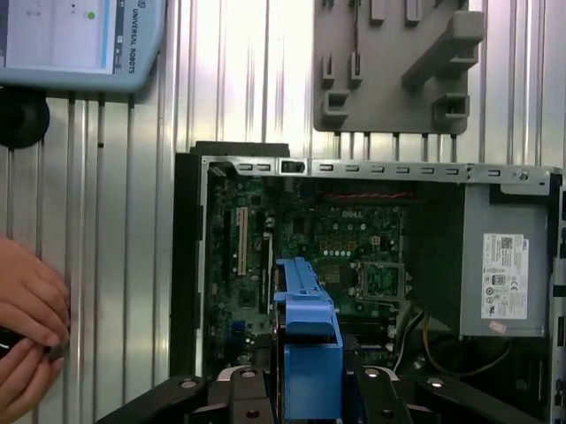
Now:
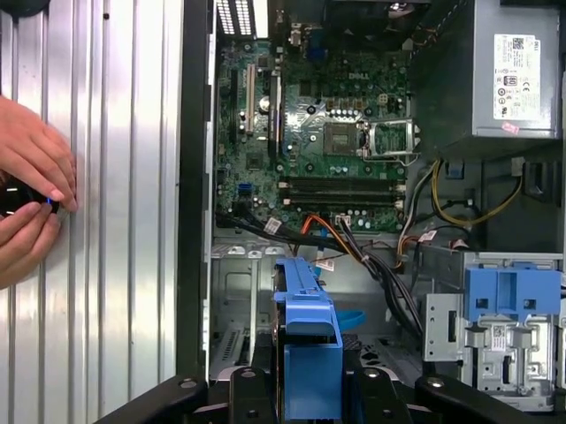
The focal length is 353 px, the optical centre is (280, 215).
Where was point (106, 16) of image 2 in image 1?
[101, 145]
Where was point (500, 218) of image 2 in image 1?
[490, 370]
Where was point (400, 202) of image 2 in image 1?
[390, 345]
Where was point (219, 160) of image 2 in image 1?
[212, 299]
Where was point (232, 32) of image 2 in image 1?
[225, 175]
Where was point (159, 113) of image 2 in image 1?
[153, 246]
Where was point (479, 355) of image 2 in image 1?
out of view
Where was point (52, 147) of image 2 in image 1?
[46, 289]
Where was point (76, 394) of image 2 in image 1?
out of view
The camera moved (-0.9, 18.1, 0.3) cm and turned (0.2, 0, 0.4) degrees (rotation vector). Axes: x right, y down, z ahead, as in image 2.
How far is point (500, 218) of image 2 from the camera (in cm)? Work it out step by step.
Match in image 1: (490, 370)
Lens distortion: small
Without the rotation = (490, 370) rotated by (-0.2, 0, -0.4) degrees = (491, 370)
Shift in y = 370 - 218 = 152 px
Pixels from centre = 370 - 215 = 155 px
Depth = (focal length * move down - pixels from centre * move ahead) / shift = (353 * 18.1 - 155 * 0.3) / 152 = (6389.3 - 46.5) / 152 = 6342.8 / 152 = 41.7 cm
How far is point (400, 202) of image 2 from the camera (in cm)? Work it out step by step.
Match in image 1: (390, 345)
Lens distortion: small
Without the rotation = (390, 345) rotated by (-0.2, 0, -0.4) degrees = (391, 346)
Shift in y = 346 - 202 = 144 px
Pixels from centre = 346 - 215 = 131 px
Depth = (focal length * move down - pixels from centre * move ahead) / shift = (353 * 18.1 - 131 * 0.3) / 144 = (6389.3 - 39.3) / 144 = 6350 / 144 = 44.1 cm
